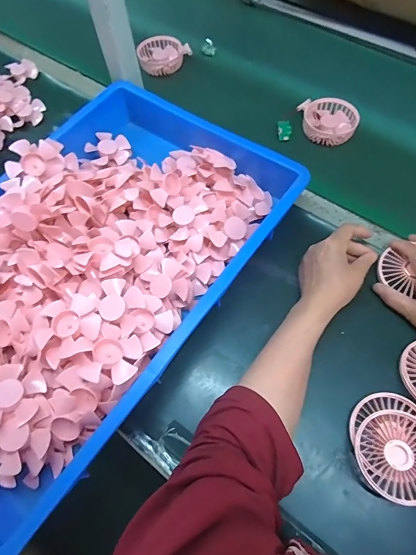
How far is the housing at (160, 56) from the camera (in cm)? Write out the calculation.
Opposite edges: (136, 53), (192, 53)
True size ≈ 11.5 cm
Apparent size = 192 − 136 = 56 px
Focal length ≈ 360 px
Depth = focal length × true size ÷ apparent size = 360 × 11.5 ÷ 56 = 73.9 cm
